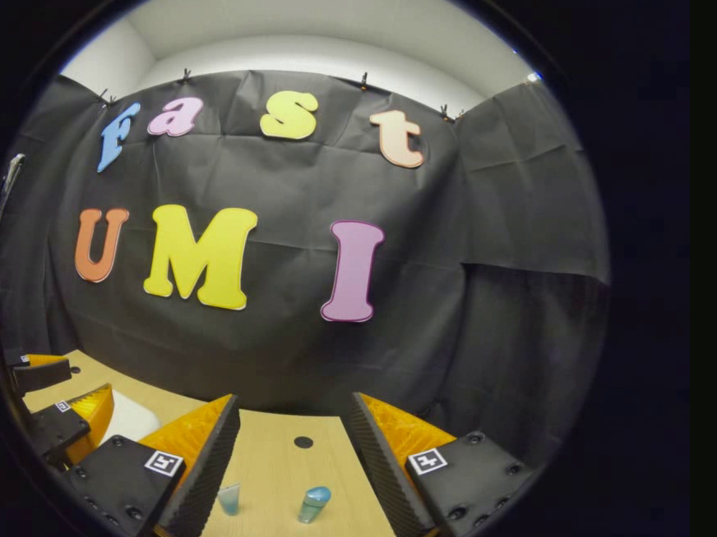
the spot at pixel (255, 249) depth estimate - 28.0 inches.
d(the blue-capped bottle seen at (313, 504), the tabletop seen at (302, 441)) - 14.4 inches.
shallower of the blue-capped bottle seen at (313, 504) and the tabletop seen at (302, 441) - The blue-capped bottle.
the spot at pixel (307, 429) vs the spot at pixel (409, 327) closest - The spot at pixel (307, 429).
